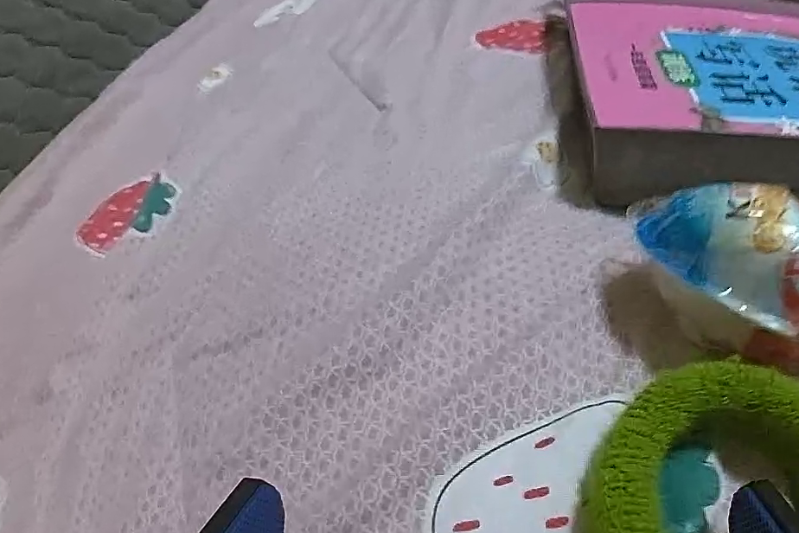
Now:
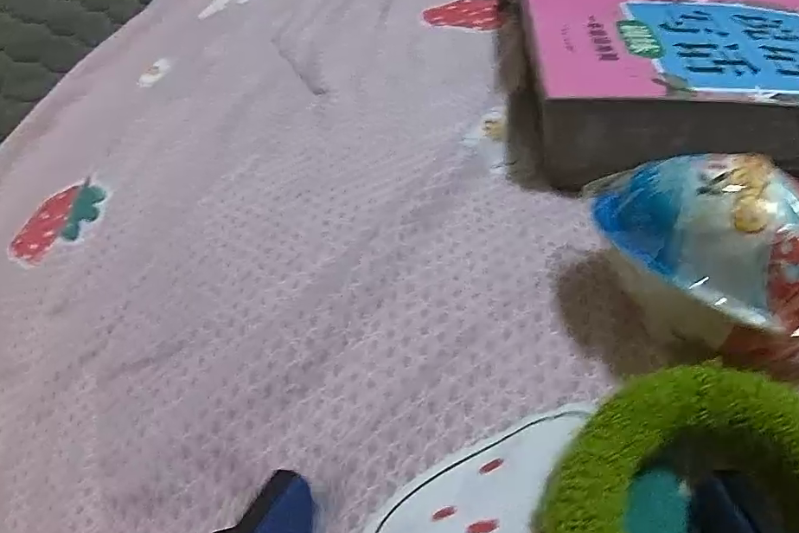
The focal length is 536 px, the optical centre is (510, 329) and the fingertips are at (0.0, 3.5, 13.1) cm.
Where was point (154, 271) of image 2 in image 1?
[230, 265]
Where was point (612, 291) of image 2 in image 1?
[650, 297]
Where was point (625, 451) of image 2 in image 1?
[660, 428]
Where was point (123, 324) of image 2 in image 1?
[201, 311]
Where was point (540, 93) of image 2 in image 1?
[590, 121]
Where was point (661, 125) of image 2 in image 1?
[693, 155]
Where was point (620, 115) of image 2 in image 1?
[659, 144]
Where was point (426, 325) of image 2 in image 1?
[489, 322]
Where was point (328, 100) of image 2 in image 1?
[389, 116]
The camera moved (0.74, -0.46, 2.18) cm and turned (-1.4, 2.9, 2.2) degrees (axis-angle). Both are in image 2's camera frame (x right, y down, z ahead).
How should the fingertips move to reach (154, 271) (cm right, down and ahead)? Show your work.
In image 1: (230, 265)
Lens distortion: too large to triangulate
Depth by eye ≈ 15.6 cm
Right of the camera ≈ -12.4 cm
Down from the camera ≈ -2.0 cm
Offset = (right, down, depth) - fingertips = (-12.4, -2.0, 15.6) - (0.0, 3.5, 13.1) = (-12.4, -5.5, 2.5) cm
Between the fingers? no
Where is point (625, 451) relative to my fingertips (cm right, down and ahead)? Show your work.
In image 1: (660, 428)
Lens distortion: small
Corrected for the turn = (660, 428) rotated by (1.4, -2.9, -2.2) degrees = (634, 408)
Shift in y = 408 - 451 = -43 px
Pixels from centre = 408 - 329 = 79 px
Depth = (focal length · move down - pixels from centre · move ahead) / shift = (536 · (-0.46) - 79 · 2.18) / (-43) = (-246.56 - 172.22) / (-43) = -418.78 / (-43) = 9.7 cm
Right of the camera = (x - centre x) · depth / focal length = (625 - 510) · 9.7 / 536 = 2.1 cm
Down from the camera = (y - centre y) · depth / focal length = (451 - 329) · 9.7 / 536 = 2.2 cm
Offset = (right, down, depth) - fingertips = (2.1, 2.2, 9.7) - (0.0, 3.5, 13.1) = (2.1, -1.3, -3.4) cm
Between the fingers? no
